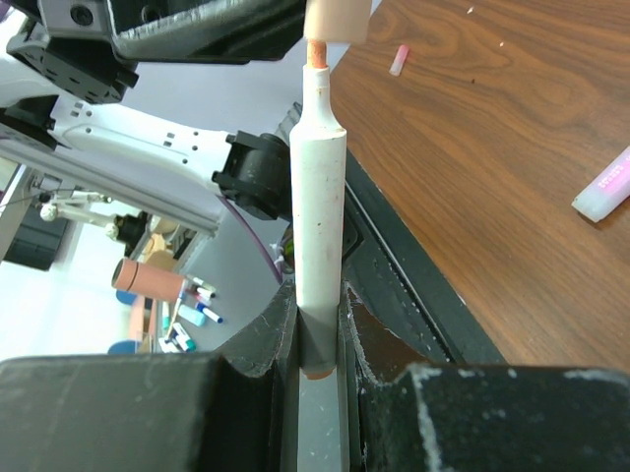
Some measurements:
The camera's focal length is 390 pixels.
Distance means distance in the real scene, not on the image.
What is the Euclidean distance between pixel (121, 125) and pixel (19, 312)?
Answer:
2.553 m
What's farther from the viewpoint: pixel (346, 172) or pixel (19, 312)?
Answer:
Pixel (19, 312)
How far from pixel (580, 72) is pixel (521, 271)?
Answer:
0.174 m
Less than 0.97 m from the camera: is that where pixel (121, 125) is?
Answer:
Yes
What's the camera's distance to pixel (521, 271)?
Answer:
0.296 m
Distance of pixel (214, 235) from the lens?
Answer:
0.812 m
